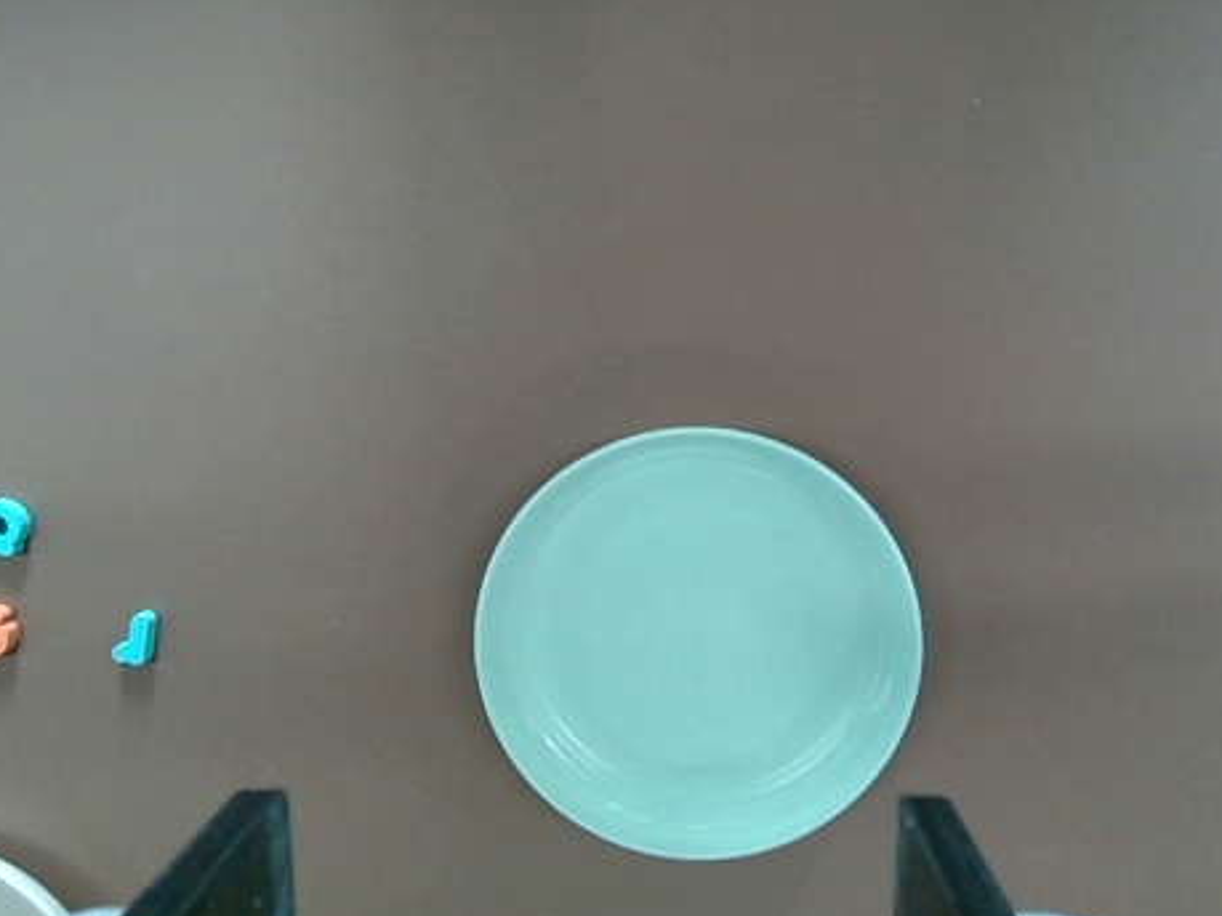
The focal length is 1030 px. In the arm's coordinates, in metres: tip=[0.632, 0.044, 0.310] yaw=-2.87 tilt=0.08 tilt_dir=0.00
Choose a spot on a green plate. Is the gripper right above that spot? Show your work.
Green plate: pixel (698, 611)
Where the gripper would land: (694, 510)
Error right in the image ≈ 0.001 m
Error up in the image ≈ -0.047 m
Image right, in the arm's axes = (cos(yaw), sin(yaw)) = (cos(-2.87), sin(-2.87)) = (-0.963, -0.268)
Image up, in the arm's axes = (-sin(yaw), cos(yaw)) = (0.268, -0.963)
Move = error right * image right + error up * image up = 0.001 * (-0.963, -0.268) + (-0.047) * (0.268, -0.963) = (-0.014, 0.045) m
Goal = tip + move = (0.632, 0.044) + (-0.014, 0.045) = (0.618, 0.089) m
Distance to move = sqrt((-0.014)^2 + 0.045^2) = 0.047 m
Lined up (within 0.02 m)? 0.047 >= 0.02, so no
